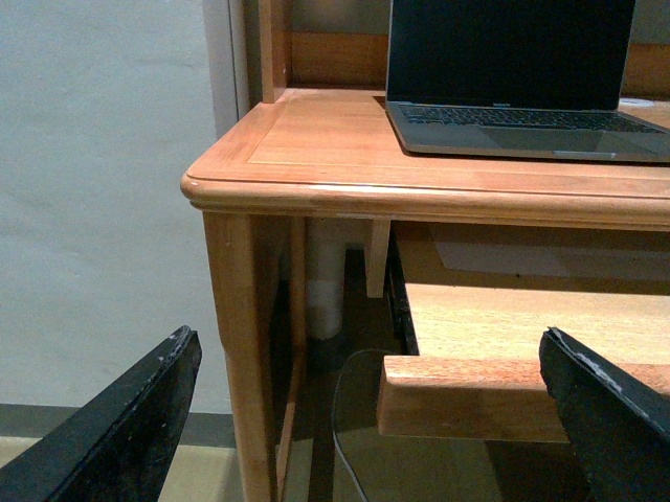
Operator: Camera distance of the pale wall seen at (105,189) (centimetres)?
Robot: roughly 61 centimetres
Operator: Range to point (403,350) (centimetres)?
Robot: roughly 29 centimetres
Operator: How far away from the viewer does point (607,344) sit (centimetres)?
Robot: roughly 27 centimetres
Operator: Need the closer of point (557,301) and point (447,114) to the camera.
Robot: point (557,301)
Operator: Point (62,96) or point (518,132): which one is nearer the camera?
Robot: point (518,132)
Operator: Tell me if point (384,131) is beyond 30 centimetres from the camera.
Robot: yes
